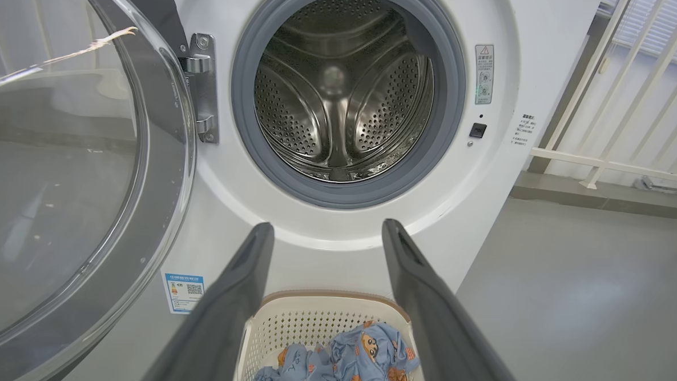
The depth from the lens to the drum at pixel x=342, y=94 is 0.696m.
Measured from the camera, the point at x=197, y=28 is 0.323m away.
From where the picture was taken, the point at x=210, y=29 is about 0.327m away.
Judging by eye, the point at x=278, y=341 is 0.534m from the camera.
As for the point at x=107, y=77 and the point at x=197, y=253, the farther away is the point at x=197, y=253.
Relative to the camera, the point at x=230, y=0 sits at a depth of 0.312m.
